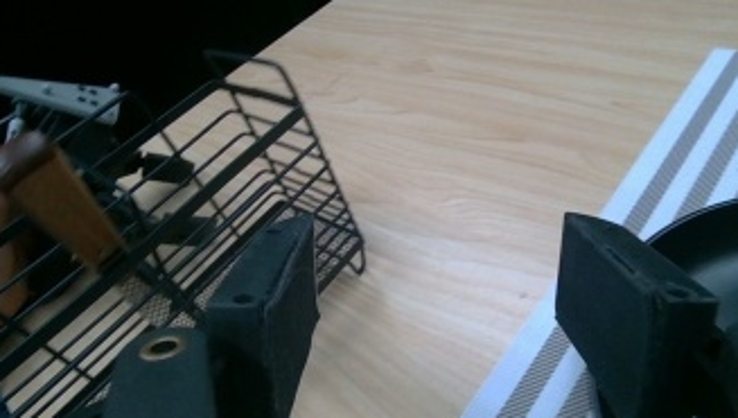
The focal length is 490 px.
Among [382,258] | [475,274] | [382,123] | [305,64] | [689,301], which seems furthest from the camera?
[305,64]

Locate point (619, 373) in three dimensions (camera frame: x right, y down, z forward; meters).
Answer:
(0.039, 0.026, 0.073)

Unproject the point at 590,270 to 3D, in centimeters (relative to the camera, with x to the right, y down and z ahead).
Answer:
(3.8, 1.1, 8.2)

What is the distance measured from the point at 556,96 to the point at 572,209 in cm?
12.3

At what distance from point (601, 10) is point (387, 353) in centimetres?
38.7

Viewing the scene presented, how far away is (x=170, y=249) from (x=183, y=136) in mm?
157

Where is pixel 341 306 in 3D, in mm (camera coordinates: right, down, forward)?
(-16, 60, 305)

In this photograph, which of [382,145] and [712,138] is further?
[382,145]

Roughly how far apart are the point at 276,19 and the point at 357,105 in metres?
1.129

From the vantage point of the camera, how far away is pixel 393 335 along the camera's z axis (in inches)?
10.98

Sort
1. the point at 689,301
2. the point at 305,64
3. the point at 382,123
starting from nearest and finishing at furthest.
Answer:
the point at 689,301, the point at 382,123, the point at 305,64

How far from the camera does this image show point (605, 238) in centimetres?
8.2

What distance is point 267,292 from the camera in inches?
2.82

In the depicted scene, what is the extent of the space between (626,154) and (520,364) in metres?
0.169

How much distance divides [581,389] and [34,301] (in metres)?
0.404

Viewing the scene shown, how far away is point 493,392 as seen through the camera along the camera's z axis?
0.238m

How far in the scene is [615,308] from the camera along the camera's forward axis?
75 mm

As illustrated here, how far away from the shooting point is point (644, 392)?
0.068 meters

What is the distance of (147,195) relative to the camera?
45.8 cm

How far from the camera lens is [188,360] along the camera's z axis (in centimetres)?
6.3

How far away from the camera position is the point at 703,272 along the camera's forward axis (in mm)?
235

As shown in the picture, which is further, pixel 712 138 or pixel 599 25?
pixel 599 25

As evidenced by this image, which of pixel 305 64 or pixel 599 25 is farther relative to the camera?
pixel 305 64
